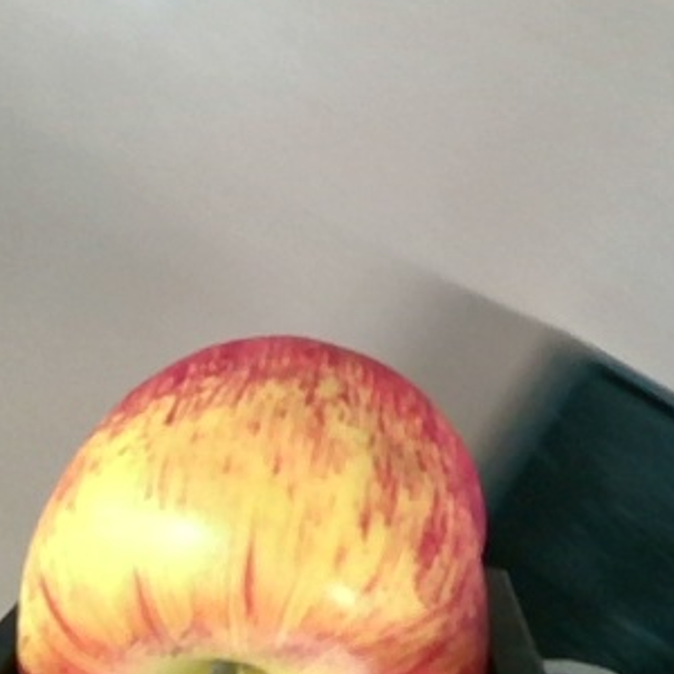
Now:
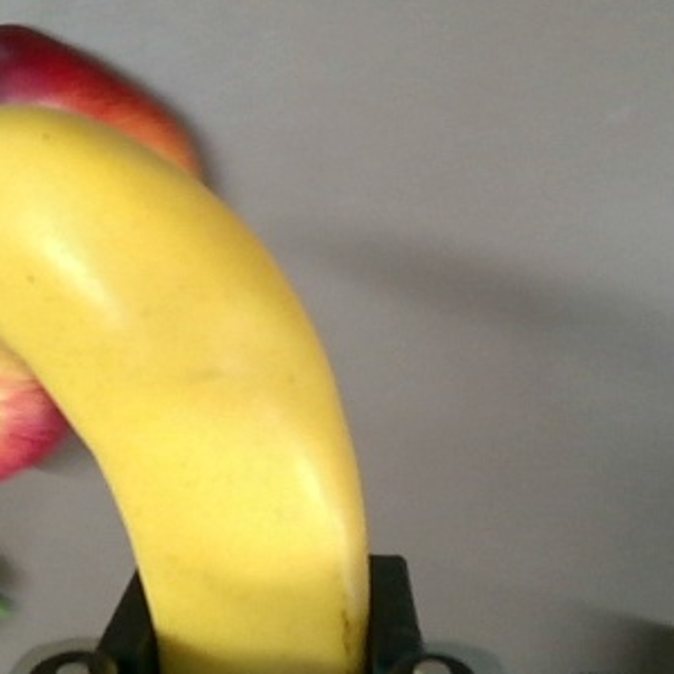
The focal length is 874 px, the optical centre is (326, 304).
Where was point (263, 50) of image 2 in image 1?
out of view
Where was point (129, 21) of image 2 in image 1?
out of view
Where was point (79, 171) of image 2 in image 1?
out of view
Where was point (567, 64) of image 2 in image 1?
out of view
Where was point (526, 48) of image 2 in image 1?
out of view
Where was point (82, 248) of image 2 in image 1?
out of view
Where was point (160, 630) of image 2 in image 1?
on the gripper
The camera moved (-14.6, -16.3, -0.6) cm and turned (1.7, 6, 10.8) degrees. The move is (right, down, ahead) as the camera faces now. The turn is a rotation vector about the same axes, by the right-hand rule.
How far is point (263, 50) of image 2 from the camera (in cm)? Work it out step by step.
Same point in image 1: out of view, so can't triangulate
Estimated depth ≈ 40.6 cm
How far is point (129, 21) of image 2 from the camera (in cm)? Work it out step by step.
Same point in image 1: out of view, so can't triangulate
Estimated depth ≈ 40.7 cm
